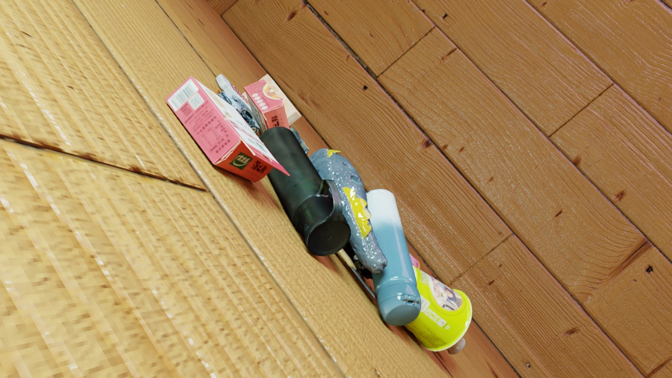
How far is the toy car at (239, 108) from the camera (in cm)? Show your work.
Edge pixels: (221, 91), (259, 132)
Physical span across the view ≈ 9.9 cm
Apparent span = √((259 − 221)² + (132 − 91)²) = 56 px
Focal length ≈ 480 px
Distance = focal length × physical span / apparent span = 480 × 9.9 / 56 = 84.9 cm
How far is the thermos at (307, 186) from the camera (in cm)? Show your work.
Edge pixels: (272, 127), (336, 253)
Physical span across the view ≈ 19.9 cm
Apparent span = √((336 − 272)² + (253 − 127)²) = 141 px
Distance = focal length × physical span / apparent span = 480 × 19.9 / 141 = 67.7 cm
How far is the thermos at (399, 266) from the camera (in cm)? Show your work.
Edge pixels: (374, 189), (404, 325)
Physical span across the view ≈ 21.3 cm
Apparent span = √((404 − 374)² + (325 − 189)²) = 139 px
Distance = focal length × physical span / apparent span = 480 × 21.3 / 139 = 73.6 cm
